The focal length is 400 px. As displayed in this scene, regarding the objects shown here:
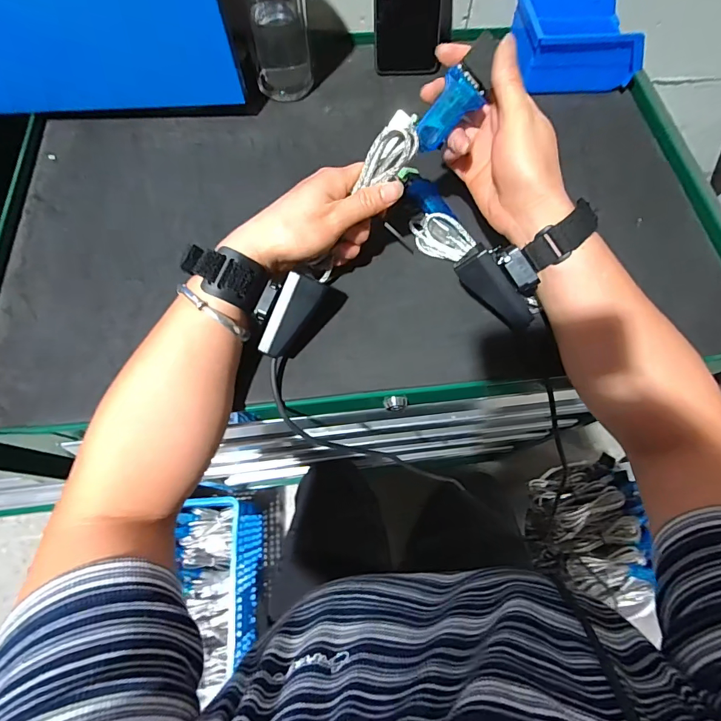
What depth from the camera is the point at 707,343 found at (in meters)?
0.370

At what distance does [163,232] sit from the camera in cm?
39.1

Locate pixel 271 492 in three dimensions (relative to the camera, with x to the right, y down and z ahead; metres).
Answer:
(-0.243, 0.362, 1.134)

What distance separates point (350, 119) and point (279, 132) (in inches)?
3.28

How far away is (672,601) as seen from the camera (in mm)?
253

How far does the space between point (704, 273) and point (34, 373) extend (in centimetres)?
62.4

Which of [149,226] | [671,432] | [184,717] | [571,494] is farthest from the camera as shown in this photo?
[571,494]

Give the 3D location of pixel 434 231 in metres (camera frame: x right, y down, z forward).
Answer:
(0.071, -0.123, 0.378)

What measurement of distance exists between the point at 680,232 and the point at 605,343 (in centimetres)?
22.4

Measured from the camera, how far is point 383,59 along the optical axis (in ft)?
1.557

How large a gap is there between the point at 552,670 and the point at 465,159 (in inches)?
14.37

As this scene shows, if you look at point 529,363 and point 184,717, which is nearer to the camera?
point 184,717

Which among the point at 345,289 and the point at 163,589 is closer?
the point at 163,589

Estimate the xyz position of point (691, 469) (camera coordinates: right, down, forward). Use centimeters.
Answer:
(23.3, 7.6, 27.9)

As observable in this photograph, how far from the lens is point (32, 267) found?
0.378 meters

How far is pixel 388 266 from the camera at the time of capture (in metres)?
0.385

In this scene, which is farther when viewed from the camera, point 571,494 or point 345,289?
point 571,494

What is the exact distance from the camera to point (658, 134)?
17.63 inches

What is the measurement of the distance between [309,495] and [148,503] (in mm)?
453

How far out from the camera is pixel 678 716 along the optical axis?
20.0 centimetres

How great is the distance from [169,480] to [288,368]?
0.119 meters

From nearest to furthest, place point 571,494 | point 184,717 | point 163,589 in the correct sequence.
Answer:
point 184,717
point 163,589
point 571,494

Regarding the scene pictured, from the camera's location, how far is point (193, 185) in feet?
1.368
